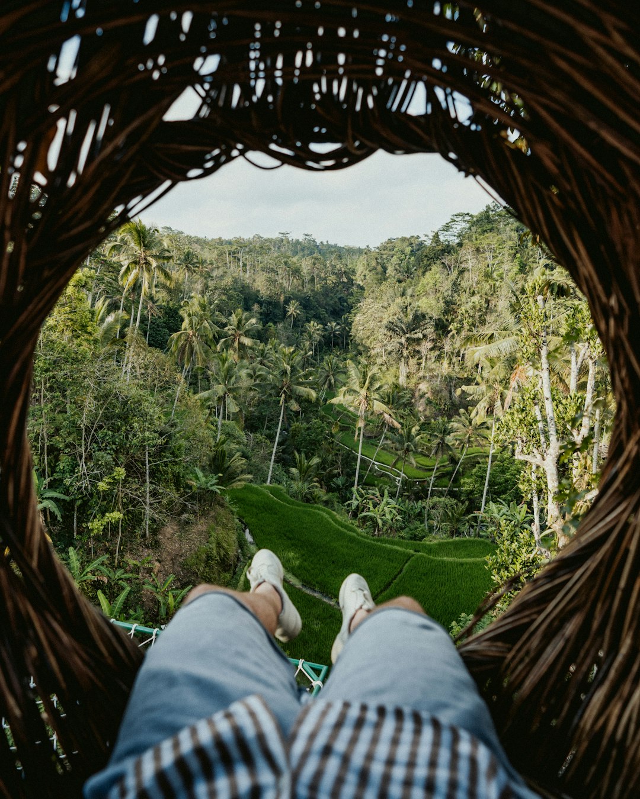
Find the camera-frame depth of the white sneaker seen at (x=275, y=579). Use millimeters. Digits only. 1315
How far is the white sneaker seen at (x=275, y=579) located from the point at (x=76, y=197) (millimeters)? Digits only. 901
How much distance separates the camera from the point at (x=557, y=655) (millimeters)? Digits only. 884
